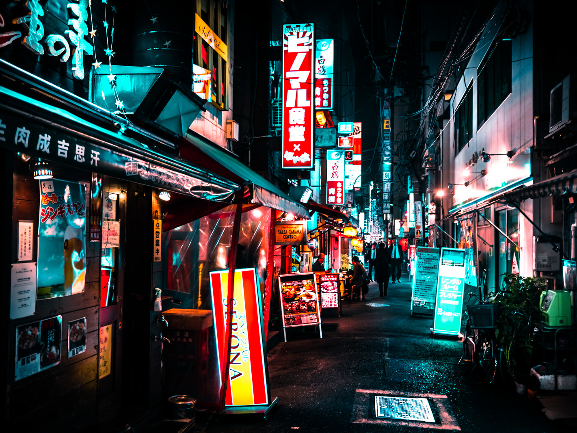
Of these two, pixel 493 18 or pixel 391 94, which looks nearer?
pixel 493 18

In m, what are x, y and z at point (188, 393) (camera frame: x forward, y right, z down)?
(6.64, -1.53, 2.70)

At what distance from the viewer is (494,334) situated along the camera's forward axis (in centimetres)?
825

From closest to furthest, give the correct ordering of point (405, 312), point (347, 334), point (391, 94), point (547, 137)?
point (547, 137) < point (347, 334) < point (405, 312) < point (391, 94)

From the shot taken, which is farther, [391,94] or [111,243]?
[391,94]

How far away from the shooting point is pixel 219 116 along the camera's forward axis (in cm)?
1093

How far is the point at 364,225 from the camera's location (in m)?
54.9

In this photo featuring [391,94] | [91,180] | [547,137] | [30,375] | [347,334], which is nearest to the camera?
[30,375]

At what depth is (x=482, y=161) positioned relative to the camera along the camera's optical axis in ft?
53.1

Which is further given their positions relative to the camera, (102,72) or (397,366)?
(397,366)

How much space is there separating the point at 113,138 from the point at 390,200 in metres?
48.0

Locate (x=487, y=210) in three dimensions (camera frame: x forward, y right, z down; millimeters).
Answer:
(16051, 7296, -230)

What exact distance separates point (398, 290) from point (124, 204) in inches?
824

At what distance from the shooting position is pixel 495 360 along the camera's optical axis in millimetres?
8207

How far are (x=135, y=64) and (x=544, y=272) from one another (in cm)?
947

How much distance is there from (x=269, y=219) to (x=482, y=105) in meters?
11.4

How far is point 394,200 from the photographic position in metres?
65.9

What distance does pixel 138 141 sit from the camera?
5.85 meters

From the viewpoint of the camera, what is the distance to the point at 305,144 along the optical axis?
528 inches

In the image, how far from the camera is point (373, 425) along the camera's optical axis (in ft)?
20.3

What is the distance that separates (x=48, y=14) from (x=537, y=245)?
9.89 m

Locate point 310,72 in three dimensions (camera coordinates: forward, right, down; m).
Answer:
(13.18, 0.68, -4.34)

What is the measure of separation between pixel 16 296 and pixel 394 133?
61.5 metres
